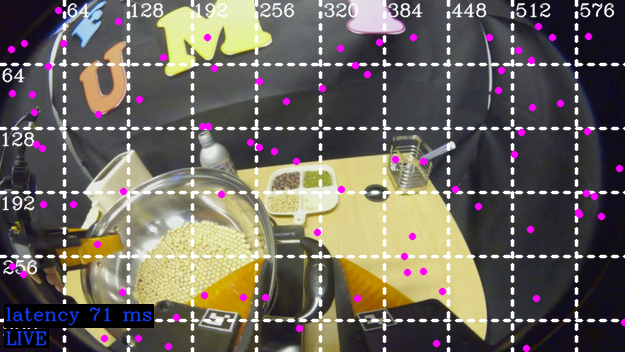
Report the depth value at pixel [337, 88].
0.540 meters
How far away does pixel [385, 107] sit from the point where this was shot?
0.571 meters
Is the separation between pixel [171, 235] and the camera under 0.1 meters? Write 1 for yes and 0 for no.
0
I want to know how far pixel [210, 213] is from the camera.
0.231 meters
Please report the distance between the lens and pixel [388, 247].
0.310 meters
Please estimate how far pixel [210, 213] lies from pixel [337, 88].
0.502 meters
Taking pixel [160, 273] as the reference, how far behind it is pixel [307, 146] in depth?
0.497 meters
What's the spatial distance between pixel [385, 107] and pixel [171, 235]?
0.639 meters
